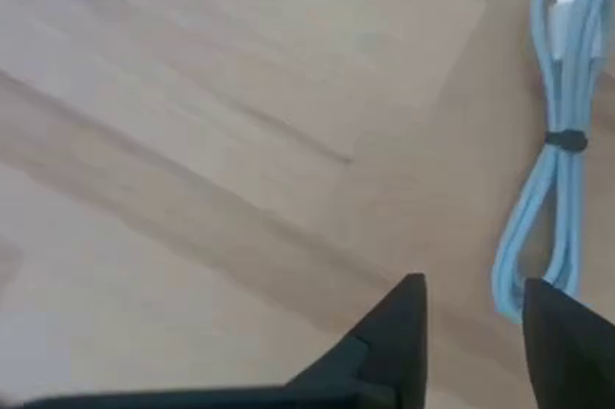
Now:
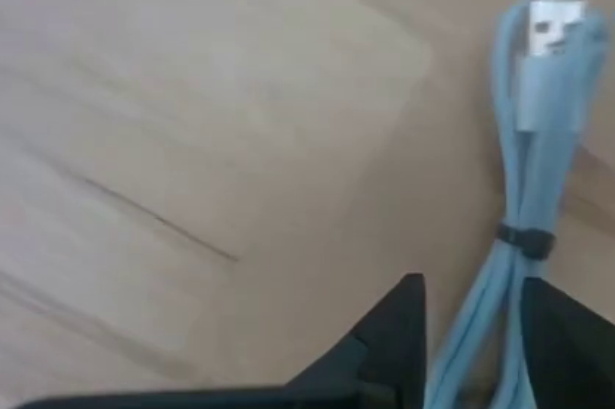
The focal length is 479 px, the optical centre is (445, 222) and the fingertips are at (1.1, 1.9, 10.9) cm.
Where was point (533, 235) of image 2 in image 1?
[568, 134]
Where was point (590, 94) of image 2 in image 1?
[609, 29]
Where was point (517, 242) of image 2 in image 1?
[559, 142]
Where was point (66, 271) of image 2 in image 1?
[231, 170]
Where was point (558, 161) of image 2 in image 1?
[583, 80]
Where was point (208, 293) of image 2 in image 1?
[330, 186]
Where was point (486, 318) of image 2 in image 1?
[534, 211]
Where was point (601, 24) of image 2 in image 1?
out of view
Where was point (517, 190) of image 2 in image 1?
[555, 104]
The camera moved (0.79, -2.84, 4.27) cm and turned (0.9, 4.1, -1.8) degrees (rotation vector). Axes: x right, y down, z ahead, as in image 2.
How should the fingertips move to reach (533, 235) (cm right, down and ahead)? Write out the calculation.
In image 1: (568, 134)
Lens distortion: small
Without the rotation = (568, 134) rotated by (-0.9, -4.1, 1.8) degrees = (534, 146)
Shift in y = 146 - 235 = -89 px
Pixels from centre = 146 - 222 = -76 px
Depth = (focal length * move down - pixels from centre * move ahead) / shift = (479 * (-2.84) - (-76) * 4.27) / (-89) = (-1360.36 - (-324.52)) / (-89) = -1035.84 / (-89) = 11.6 cm
Right of the camera = (x - centre x) * depth / focal length = (533 - 445) * 11.6 / 479 = 2.1 cm
Down from the camera = (y - centre y) * depth / focal length = (235 - 222) * 11.6 / 479 = 0.3 cm
From the fingertips = (right, down, depth) - fingertips = (2.1, 0.3, 11.6) - (1.1, 1.9, 10.9) = (1.0, -1.6, 0.7) cm
Would the fingertips close on that exact spot? maybe
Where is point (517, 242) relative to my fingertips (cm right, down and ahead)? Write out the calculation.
In image 1: (559, 142)
Lens distortion: small
Without the rotation = (559, 142) rotated by (-0.9, -4.1, 1.8) degrees = (525, 154)
Shift in y = 154 - 242 = -88 px
Pixels from centre = 154 - 222 = -68 px
Depth = (focal length * move down - pixels from centre * move ahead) / shift = (479 * (-2.84) - (-68) * 4.27) / (-88) = (-1360.36 - (-290.36)) / (-88) = -1070 / (-88) = 12.2 cm
Right of the camera = (x - centre x) * depth / focal length = (517 - 445) * 12.2 / 479 = 1.8 cm
Down from the camera = (y - centre y) * depth / focal length = (242 - 222) * 12.2 / 479 = 0.5 cm
From the fingertips = (right, down, depth) - fingertips = (1.8, 0.5, 12.2) - (1.1, 1.9, 10.9) = (0.7, -1.4, 1.3) cm
Would the fingertips close on that exact spot? no
